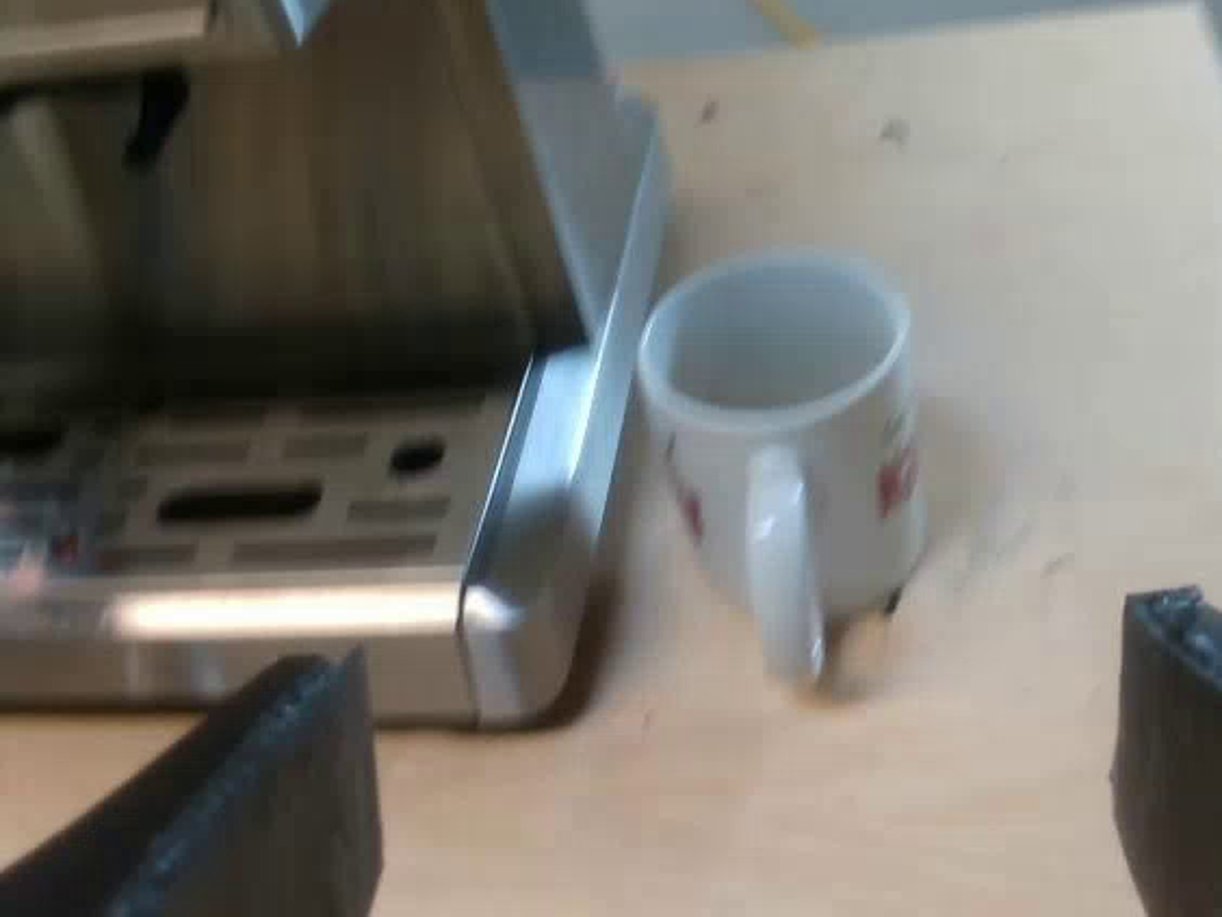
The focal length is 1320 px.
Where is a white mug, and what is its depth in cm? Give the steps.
Pixel: (776, 384)
Edges: (765, 253), (802, 681)
Size in pixels = sqrt((802 - 765)^2 + (681 - 253)^2) = 430 px
Physical size ≈ 13.7 cm
Distance from the camera = focal length * physical size / size in pixels = 1320 * 13.7 / 430 = 42.1 cm
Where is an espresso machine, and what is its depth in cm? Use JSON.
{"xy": [334, 196], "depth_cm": 44.0}
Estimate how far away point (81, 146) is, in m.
0.43
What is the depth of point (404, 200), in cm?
43.9
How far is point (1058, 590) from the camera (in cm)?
42.4
